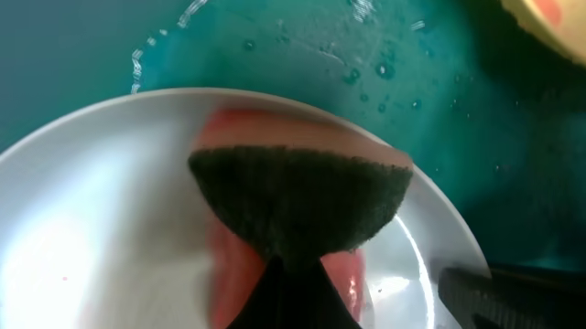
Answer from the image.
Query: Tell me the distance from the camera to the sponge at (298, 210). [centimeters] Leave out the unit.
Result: 7.7
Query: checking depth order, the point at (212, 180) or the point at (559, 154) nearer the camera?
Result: point at (212, 180)
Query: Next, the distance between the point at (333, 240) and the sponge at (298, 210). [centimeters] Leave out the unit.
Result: 1.3
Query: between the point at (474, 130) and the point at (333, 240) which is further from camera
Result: point at (474, 130)
